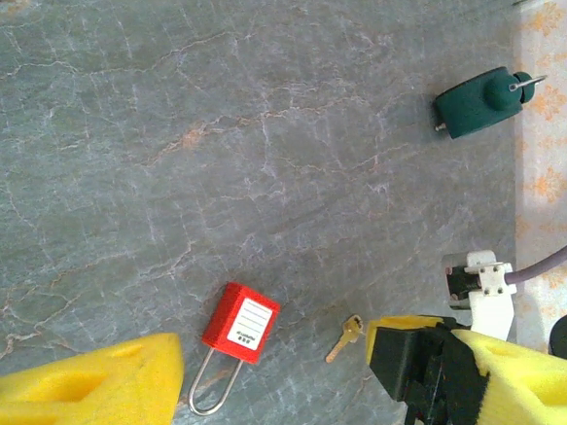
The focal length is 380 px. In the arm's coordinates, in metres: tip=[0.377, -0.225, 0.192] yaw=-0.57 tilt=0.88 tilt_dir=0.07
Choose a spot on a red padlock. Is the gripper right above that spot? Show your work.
Red padlock: pixel (240, 323)
Spot straight below the gripper: (104, 277)
Gap right in the picture ≈ 0.081 m
Gap up in the picture ≈ -0.037 m
Picture right, in the arm's axes = (cos(yaw), sin(yaw)) = (cos(-0.57), sin(-0.57)) = (0.842, -0.540)
Picture up, in the arm's axes = (-sin(yaw), cos(yaw)) = (0.540, 0.842)
Move = gap right × picture right + gap up × picture up = 0.081 × (0.842, -0.540) + (-0.037) × (0.540, 0.842) = (0.048, -0.075) m
Goal = tip + move = (0.377, -0.225) + (0.048, -0.075) = (0.425, -0.300) m
Distance to move = √(0.048² + (-0.075)²) = 0.089 m
Lined up (within 0.02 m)? 0.089 ≥ 0.02, so no
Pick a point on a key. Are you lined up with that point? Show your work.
Key: pixel (342, 337)
Spot straight below the gripper: (104, 277)
Gap right in the picture ≈ 0.201 m
Gap up in the picture ≈ -0.077 m
Picture right, in the arm's axes = (cos(yaw), sin(yaw)) = (cos(-0.57), sin(-0.57)) = (0.842, -0.540)
Picture up, in the arm's axes = (-sin(yaw), cos(yaw)) = (0.540, 0.842)
Move = gap right × picture right + gap up × picture up = 0.201 × (0.842, -0.540) + (-0.077) × (0.540, 0.842) = (0.128, -0.173) m
Goal = tip + move = (0.377, -0.225) + (0.128, -0.173) = (0.505, -0.398) m
Distance to move = √(0.128² + (-0.173)²) = 0.215 m
Lined up (within 0.02 m)? 0.215 ≥ 0.02, so no
